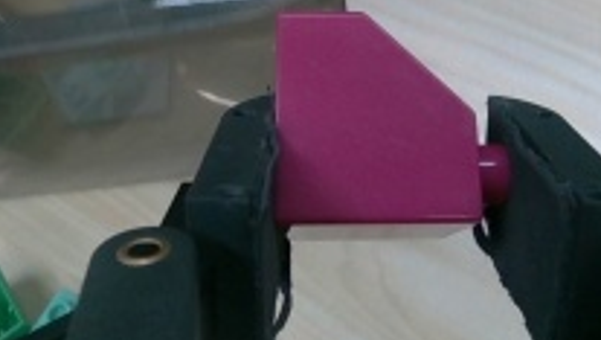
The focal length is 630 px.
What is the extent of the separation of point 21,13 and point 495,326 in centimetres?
25.7

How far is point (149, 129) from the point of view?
204mm

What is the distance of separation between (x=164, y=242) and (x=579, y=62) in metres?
0.237

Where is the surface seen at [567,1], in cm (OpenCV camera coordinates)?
(12.1, -7.6, 27.2)

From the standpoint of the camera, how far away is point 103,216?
264 millimetres

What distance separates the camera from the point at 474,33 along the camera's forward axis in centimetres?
27.3

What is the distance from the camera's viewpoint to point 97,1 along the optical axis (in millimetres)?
303

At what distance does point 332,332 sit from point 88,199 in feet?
0.375

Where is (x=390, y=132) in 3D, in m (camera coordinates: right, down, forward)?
(0.013, -0.006, 0.090)

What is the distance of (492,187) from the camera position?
9.0 cm

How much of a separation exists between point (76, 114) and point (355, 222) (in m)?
0.125

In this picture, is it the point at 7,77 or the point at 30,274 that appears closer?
the point at 7,77

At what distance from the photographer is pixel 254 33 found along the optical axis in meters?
0.138

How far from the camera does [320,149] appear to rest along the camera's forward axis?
0.090 meters

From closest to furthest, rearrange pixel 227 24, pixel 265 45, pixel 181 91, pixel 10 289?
pixel 227 24 < pixel 265 45 < pixel 181 91 < pixel 10 289

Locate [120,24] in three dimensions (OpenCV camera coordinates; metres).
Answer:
(-0.039, -0.032, 0.137)

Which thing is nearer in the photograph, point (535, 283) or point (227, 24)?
point (535, 283)

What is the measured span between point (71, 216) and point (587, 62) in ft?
0.740

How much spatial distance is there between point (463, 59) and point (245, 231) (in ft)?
0.713

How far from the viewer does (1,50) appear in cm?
14.0

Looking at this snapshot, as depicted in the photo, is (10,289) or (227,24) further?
(10,289)

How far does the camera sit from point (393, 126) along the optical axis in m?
0.090

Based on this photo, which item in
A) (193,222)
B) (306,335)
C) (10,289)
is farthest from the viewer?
(10,289)
